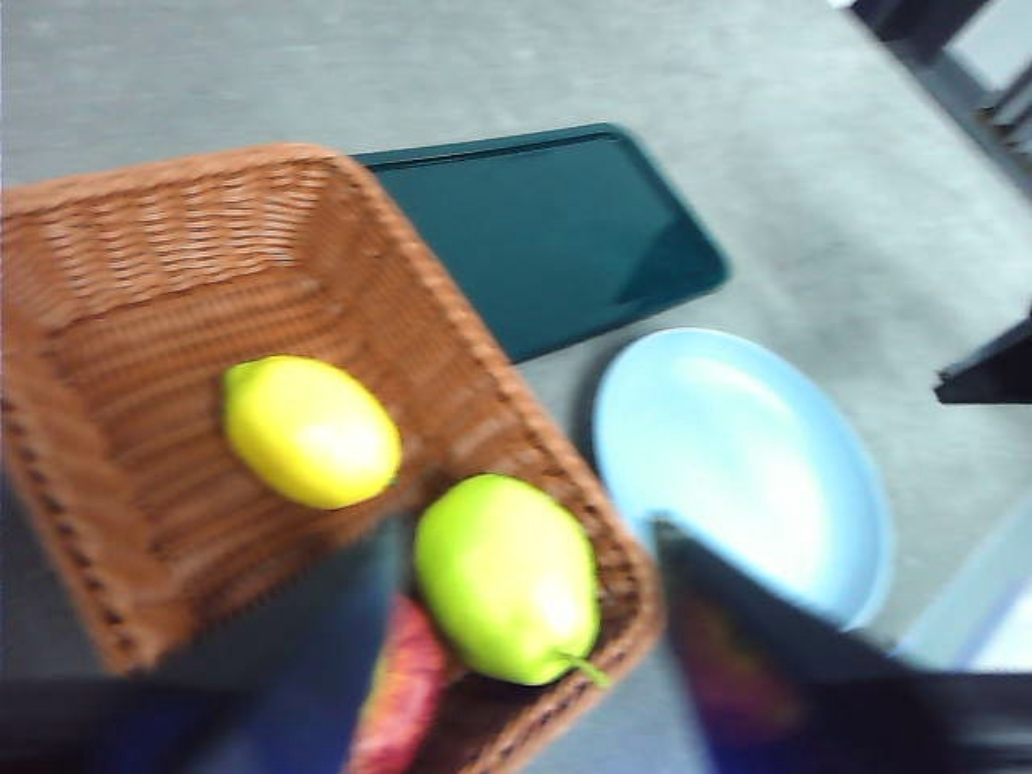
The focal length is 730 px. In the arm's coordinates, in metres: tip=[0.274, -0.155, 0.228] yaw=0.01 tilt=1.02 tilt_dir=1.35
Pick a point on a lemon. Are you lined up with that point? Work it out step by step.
Lemon: pixel (310, 432)
Going straight down, the gripper lands at: (339, 744)
Error right in the picture ≈ -0.037 m
Error up in the picture ≈ 0.103 m
Picture right, in the arm's axes = (cos(yaw), sin(yaw)) = (cos(0.01), sin(0.01)) = (1.000, 0.010)
Picture up, in the arm's axes = (-sin(yaw), cos(yaw)) = (-0.010, 1.000)
Move = error right * picture right + error up * picture up = -0.037 * (1.000, 0.010) + 0.103 * (-0.010, 1.000) = (-0.038, 0.103) m
New position = tip + move = (0.274, -0.155) + (-0.038, 0.103) = (0.236, -0.052) m
Length of the move = sqrt((-0.038)^2 + 0.103^2) = 0.110 m
Lined up (within 0.02 m)? 0.110 >= 0.02, so no
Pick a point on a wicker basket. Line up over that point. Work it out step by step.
Wicker basket: pixel (145, 242)
Going straight down, the gripper lands at: (339, 744)
Error right in the picture ≈ -0.126 m
Error up in the picture ≈ 0.200 m
Picture right, in the arm's axes = (cos(yaw), sin(yaw)) = (cos(0.01), sin(0.01)) = (1.000, 0.010)
Picture up, in the arm's axes = (-sin(yaw), cos(yaw)) = (-0.010, 1.000)
Move = error right * picture right + error up * picture up = -0.126 * (1.000, 0.010) + 0.200 * (-0.010, 1.000) = (-0.128, 0.199) m
New position = tip + move = (0.274, -0.155) + (-0.128, 0.199) = (0.146, 0.044) m
Length of the move = sqrt((-0.128)^2 + 0.199^2) = 0.237 m
Lined up before the move (within 0.02 m)? 0.237 >= 0.02, so no
